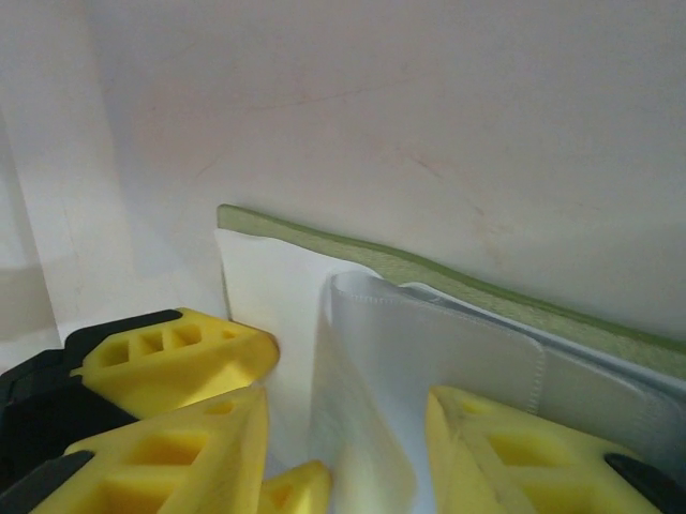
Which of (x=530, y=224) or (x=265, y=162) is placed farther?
(x=265, y=162)

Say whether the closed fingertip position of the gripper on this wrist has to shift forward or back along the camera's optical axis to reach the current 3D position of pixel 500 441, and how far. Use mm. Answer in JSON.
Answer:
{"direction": "back", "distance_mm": 22}

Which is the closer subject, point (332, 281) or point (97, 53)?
point (332, 281)

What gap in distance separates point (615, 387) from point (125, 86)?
0.770 feet

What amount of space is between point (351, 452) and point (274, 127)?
107mm

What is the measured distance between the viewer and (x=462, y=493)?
2.67 inches

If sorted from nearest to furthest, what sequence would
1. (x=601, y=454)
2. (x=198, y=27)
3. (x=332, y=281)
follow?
(x=601, y=454)
(x=332, y=281)
(x=198, y=27)

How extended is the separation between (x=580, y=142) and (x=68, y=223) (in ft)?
1.345

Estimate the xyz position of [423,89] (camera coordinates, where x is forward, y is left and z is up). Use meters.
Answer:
(0.093, -0.018, 0.037)

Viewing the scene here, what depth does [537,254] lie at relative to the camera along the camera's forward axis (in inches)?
3.29

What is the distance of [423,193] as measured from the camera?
99mm

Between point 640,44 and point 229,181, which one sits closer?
point 640,44

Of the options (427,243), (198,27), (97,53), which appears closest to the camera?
(427,243)

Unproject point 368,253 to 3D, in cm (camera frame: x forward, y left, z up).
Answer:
(11.6, -0.7, 0.1)

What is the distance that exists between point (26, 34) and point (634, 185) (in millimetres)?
420

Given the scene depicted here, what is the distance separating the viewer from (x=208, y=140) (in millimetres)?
164

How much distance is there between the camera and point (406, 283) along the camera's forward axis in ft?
0.358

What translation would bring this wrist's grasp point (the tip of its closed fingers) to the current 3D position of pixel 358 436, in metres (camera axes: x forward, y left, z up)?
(0.038, -0.004, -0.023)

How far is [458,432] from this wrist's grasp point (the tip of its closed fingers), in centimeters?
2.9

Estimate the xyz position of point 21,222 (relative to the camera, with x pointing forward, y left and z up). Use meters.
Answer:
(0.544, 0.416, 0.046)

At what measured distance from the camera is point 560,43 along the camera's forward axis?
7.2cm

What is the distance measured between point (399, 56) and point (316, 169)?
4.0 centimetres

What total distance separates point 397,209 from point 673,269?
0.187 feet

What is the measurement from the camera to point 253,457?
3.28 inches

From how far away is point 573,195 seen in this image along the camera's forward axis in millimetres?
76

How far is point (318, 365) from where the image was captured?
0.474 ft

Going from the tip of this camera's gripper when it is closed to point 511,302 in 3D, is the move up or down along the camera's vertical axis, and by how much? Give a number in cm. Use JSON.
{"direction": "up", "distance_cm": 2.4}
